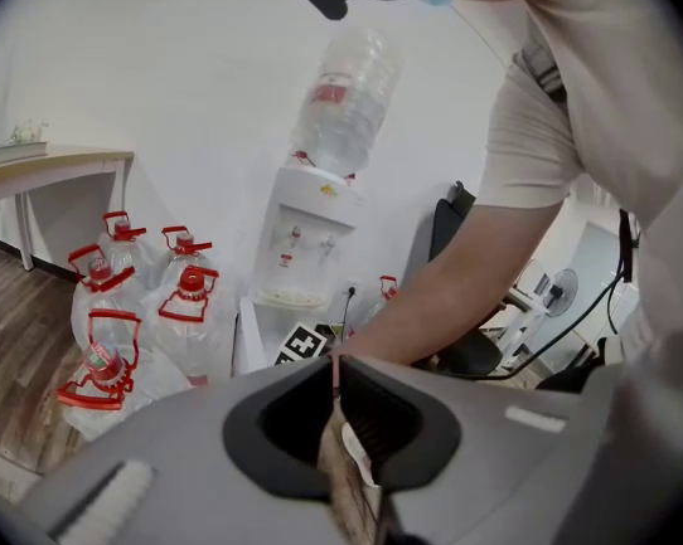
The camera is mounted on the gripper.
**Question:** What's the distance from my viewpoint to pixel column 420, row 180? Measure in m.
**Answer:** 0.888

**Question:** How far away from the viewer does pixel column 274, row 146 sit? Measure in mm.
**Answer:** 622

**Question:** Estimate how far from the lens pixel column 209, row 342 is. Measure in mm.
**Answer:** 423

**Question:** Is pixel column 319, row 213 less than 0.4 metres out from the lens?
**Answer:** No.

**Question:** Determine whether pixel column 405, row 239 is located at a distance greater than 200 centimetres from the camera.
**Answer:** No.

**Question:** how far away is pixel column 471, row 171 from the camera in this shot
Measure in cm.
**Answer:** 94.6

